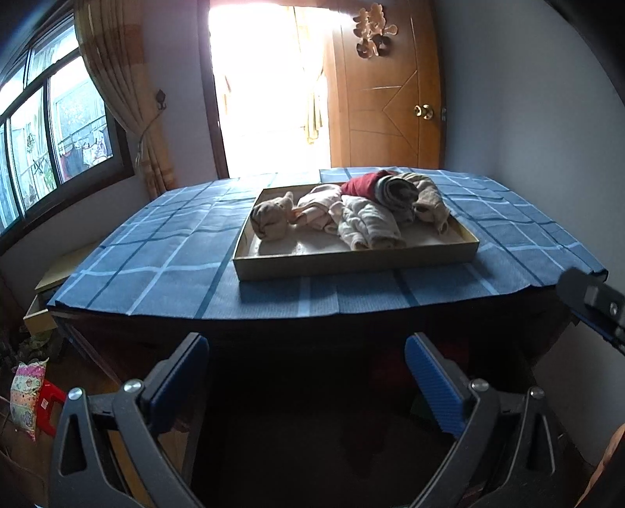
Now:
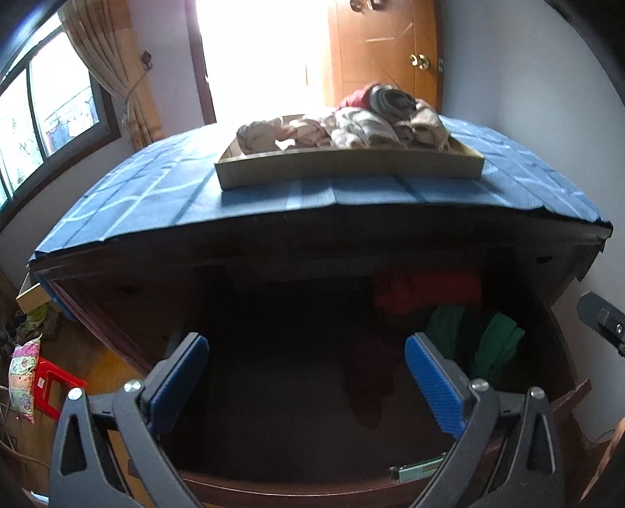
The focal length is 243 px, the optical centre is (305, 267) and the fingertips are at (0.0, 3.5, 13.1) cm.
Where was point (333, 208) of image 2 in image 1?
[336, 315]
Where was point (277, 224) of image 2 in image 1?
[290, 325]
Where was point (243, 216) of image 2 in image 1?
[261, 319]
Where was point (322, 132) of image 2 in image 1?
[330, 218]
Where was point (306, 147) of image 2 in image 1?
[315, 232]
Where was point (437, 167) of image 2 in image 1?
[433, 258]
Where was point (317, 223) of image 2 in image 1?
[323, 327]
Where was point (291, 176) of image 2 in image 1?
[301, 273]
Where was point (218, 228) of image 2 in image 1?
[238, 325]
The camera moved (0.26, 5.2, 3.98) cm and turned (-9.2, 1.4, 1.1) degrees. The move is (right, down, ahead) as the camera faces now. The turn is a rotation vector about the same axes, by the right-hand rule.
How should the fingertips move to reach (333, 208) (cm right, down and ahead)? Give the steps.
Same point in image 1: (336, 315)
Lens distortion: small
Corrected for the turn = (336, 315) rotated by (9.2, -1.4, -1.1) degrees = (330, 275)
Parallax in y = 275 - 208 = 67 px
Pixels from centre = 275 - 267 = 8 px
Depth = (focal length · move down - pixels from centre · move ahead) / parallax = (243 · 5.2 - 8 · 3.98) / 67 = (1263.6 - 31.84) / 67 = 1231.76 / 67 = 18.4 cm
Right of the camera = (x - centre x) · depth / focal length = (333 - 305) · 18.4 / 243 = 2.1 cm
Down from the camera = (y - centre y) · depth / focal length = (208 - 267) · 18.4 / 243 = -4.5 cm
Offset = (right, down, depth) - fingertips = (2.1, -4.5, 18.4) - (0.0, 3.5, 13.1) = (2.1, -8.0, 5.3) cm
Between the fingers? no
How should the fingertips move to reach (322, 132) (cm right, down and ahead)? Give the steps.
Same point in image 1: (330, 218)
Lens distortion: too large to triangulate
Estimated depth ≈ 28.4 cm
Right of the camera ≈ 2.3 cm
Down from the camera ≈ -17.9 cm
Offset = (right, down, depth) - fingertips = (2.3, -17.9, 28.4) - (0.0, 3.5, 13.1) = (2.3, -21.4, 15.3) cm
Between the fingers? no
